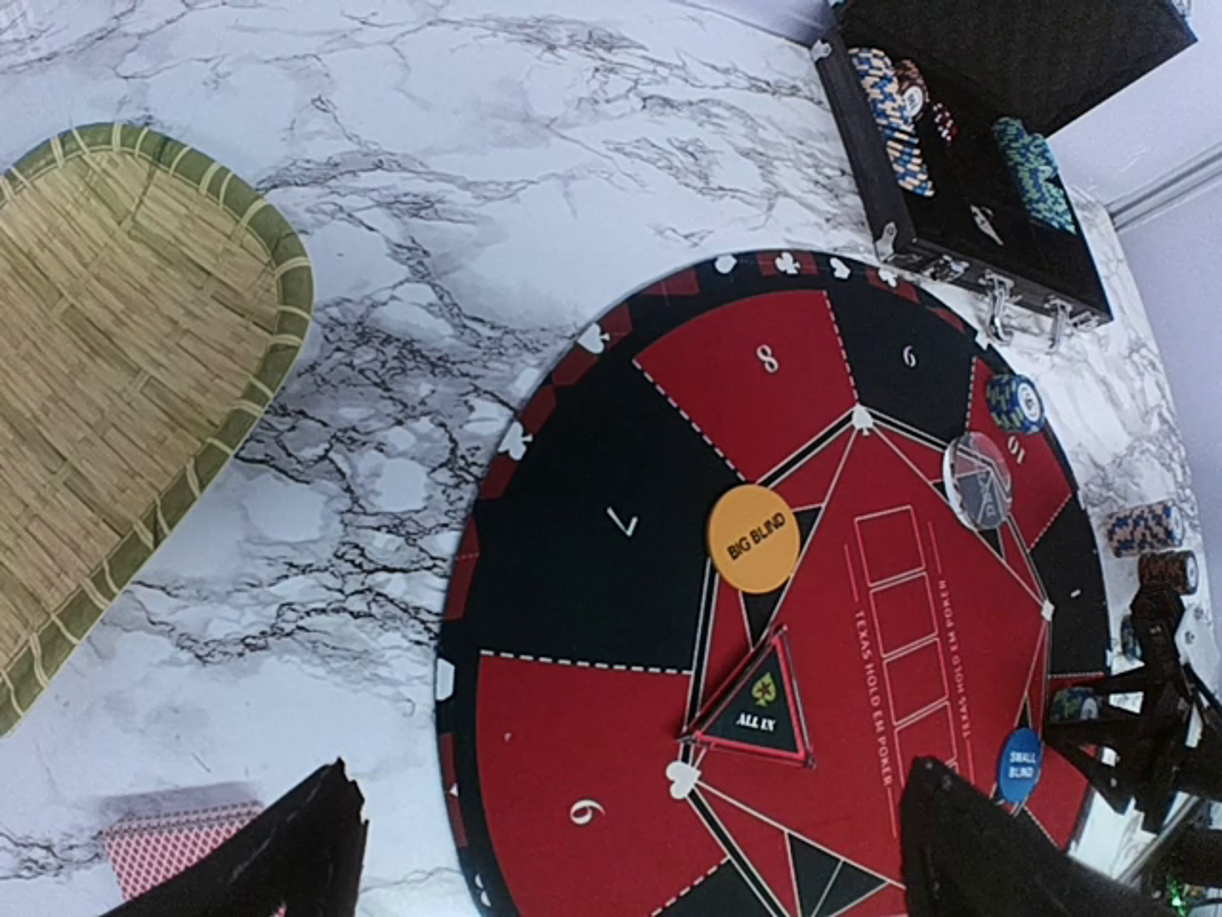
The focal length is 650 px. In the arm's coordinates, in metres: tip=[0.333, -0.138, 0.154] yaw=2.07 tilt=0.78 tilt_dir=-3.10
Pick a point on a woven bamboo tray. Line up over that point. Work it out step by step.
Woven bamboo tray: pixel (159, 285)
Where the gripper would land: (473, 709)
Gap right in the image ≈ -0.139 m
Gap up in the image ≈ 0.151 m
Image right, in the arm's axes = (cos(yaw), sin(yaw)) = (cos(2.07), sin(2.07)) = (-0.479, 0.878)
Image up, in the arm's axes = (-sin(yaw), cos(yaw)) = (-0.878, -0.479)
Move = gap right * image right + gap up * image up = -0.139 * (-0.479, 0.878) + 0.151 * (-0.878, -0.479) = (-0.066, -0.194) m
Target = tip + move = (0.333, -0.138) + (-0.066, -0.194) = (0.267, -0.332) m
Distance to move = sqrt((-0.066)^2 + (-0.194)^2) = 0.205 m
Lined up already (within 0.02 m)? 0.205 >= 0.02, so no
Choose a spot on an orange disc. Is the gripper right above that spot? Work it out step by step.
Orange disc: pixel (753, 526)
Where the gripper would land: (473, 709)
Gap right in the image ≈ 0.123 m
Gap up in the image ≈ 0.075 m
Image right, in the arm's axes = (cos(yaw), sin(yaw)) = (cos(2.07), sin(2.07)) = (-0.479, 0.878)
Image up, in the arm's axes = (-sin(yaw), cos(yaw)) = (-0.878, -0.479)
Move = gap right * image right + gap up * image up = 0.123 * (-0.479, 0.878) + 0.075 * (-0.878, -0.479) = (-0.125, 0.072) m
Target = tip + move = (0.333, -0.138) + (-0.125, 0.072) = (0.208, -0.066) m
Distance to move = sqrt((-0.125)^2 + 0.072^2) = 0.144 m
Lined up (within 0.02 m)? 0.144 >= 0.02, so no
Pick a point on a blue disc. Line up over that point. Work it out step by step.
Blue disc: pixel (1024, 749)
Where the gripper would land: (473, 709)
Gap right in the image ≈ 0.329 m
Gap up in the image ≈ -0.062 m
Image right, in the arm's axes = (cos(yaw), sin(yaw)) = (cos(2.07), sin(2.07)) = (-0.479, 0.878)
Image up, in the arm's axes = (-sin(yaw), cos(yaw)) = (-0.878, -0.479)
Move = gap right * image right + gap up * image up = 0.329 * (-0.479, 0.878) + (-0.062) * (-0.878, -0.479) = (-0.103, 0.319) m
Target = tip + move = (0.333, -0.138) + (-0.103, 0.319) = (0.230, 0.181) m
Distance to move = sqrt((-0.103)^2 + 0.319^2) = 0.335 m
Lined up already (within 0.02 m)? 0.335 >= 0.02, so no
